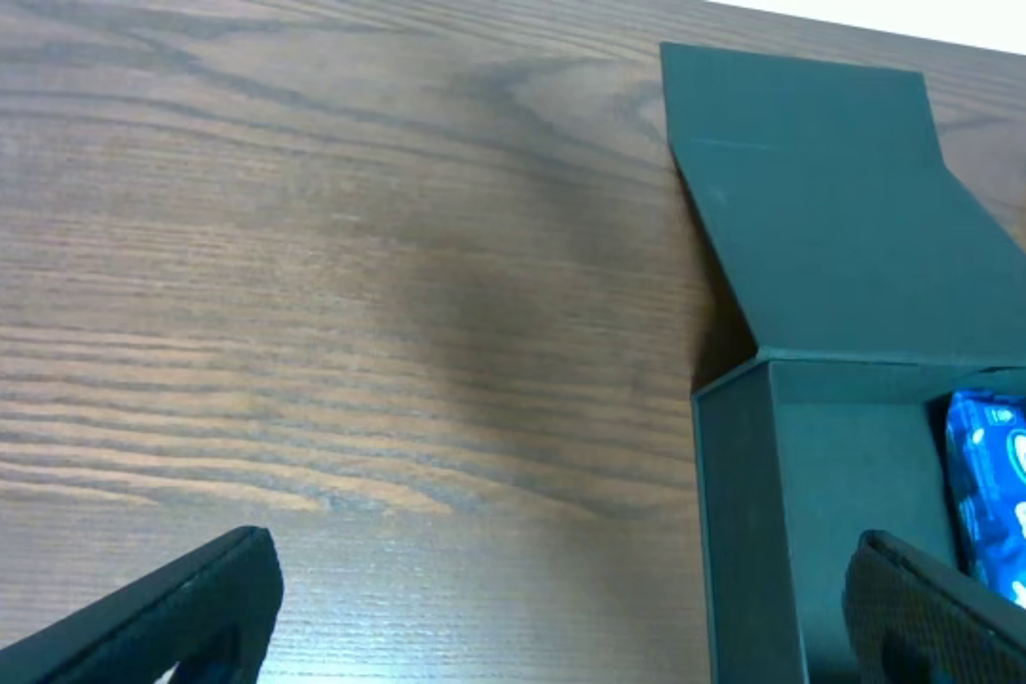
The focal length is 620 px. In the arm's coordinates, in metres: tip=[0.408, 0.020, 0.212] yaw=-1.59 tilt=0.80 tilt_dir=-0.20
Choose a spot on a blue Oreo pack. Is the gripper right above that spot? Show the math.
Blue Oreo pack: at (998, 485)
Spot straight below the gripper: (471, 552)
Offset right in the picture: about 0.265 m
Offset up in the picture: about 0.033 m
Picture right, in the arm's axes = (cos(yaw), sin(yaw)) = (cos(-1.59), sin(-1.59)) = (-0.019, -1.000)
Picture up, in the arm's axes = (-sin(yaw), cos(yaw)) = (1.000, -0.019)
Move = offset right * picture right + offset up * picture up = 0.265 * (-0.019, -1.000) + 0.033 * (1.000, -0.019) = (0.028, -0.266) m
Target = tip + move = (0.408, 0.020) + (0.028, -0.266) = (0.436, -0.246) m
Distance to move = sqrt(0.028^2 + (-0.266)^2) = 0.267 m
Lined up (within 0.02 m)? 0.267 >= 0.02, so no
